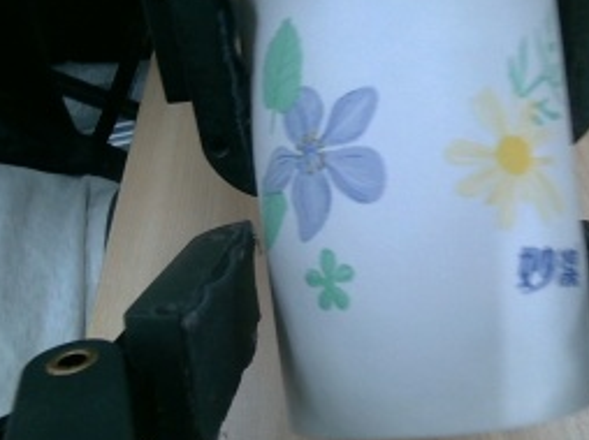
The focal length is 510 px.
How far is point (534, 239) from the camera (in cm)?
7.0
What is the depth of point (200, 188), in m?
0.246
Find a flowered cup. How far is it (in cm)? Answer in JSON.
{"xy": [409, 114], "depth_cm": 6.7}
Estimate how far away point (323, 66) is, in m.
0.069
